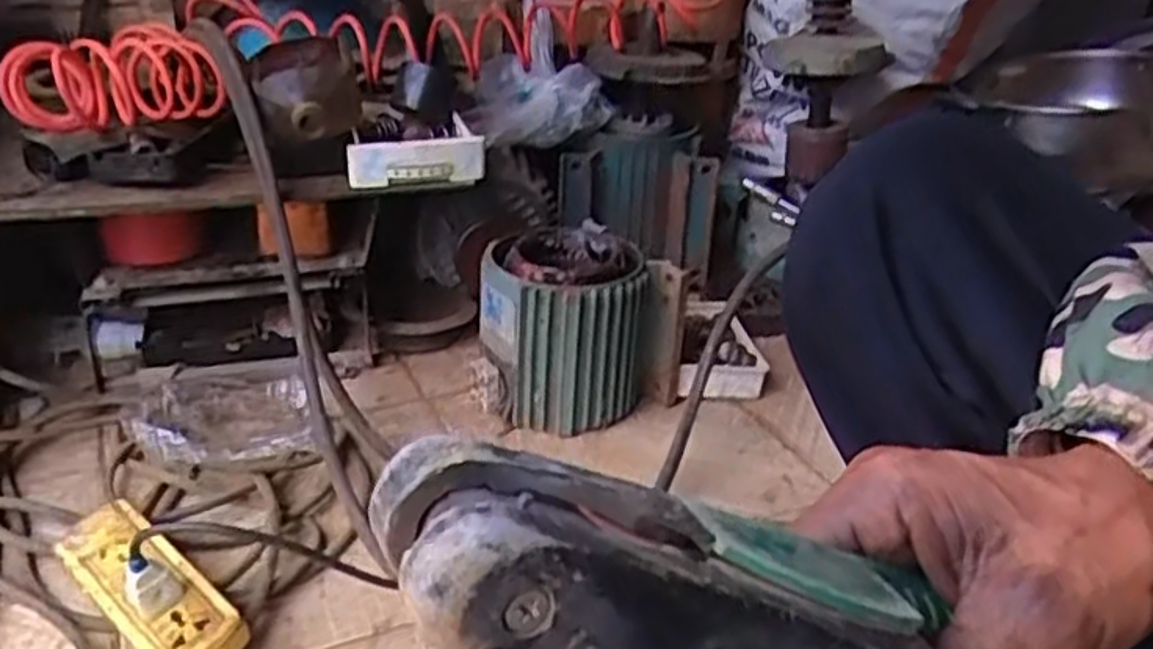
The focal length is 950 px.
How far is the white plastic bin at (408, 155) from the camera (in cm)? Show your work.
Edges: (345, 154), (485, 147)
Real span ≈ 13.3 cm
Span in pixels = √((485 - 345)² + (154 - 147)²) = 140 px
Depth = focal length × real span / span in pixels = 950 × 13.3 / 140 = 90.2 cm
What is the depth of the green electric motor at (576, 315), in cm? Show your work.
Edges: (565, 227), (565, 436)
Real span ≈ 20.5 cm
Span in pixels = 436 - 227 = 209 px
Depth = focal length × real span / span in pixels = 950 × 20.5 / 209 = 93.2 cm
